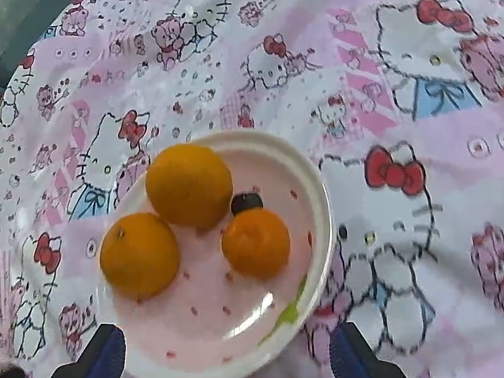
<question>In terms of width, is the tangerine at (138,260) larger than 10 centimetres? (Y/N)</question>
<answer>N</answer>
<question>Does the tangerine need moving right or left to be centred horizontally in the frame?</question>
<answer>right</answer>
